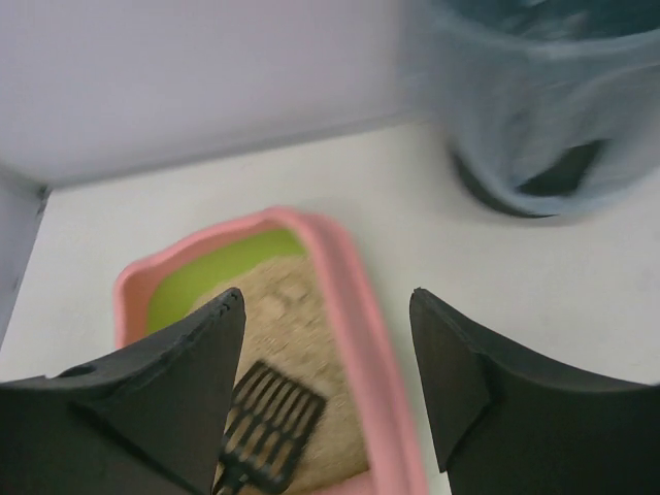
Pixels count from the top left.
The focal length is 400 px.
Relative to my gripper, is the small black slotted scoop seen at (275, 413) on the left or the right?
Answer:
Left.
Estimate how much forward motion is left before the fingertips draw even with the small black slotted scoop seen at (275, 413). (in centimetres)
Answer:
5.2 centimetres.
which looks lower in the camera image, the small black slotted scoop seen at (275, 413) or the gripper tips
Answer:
The small black slotted scoop seen at (275, 413).
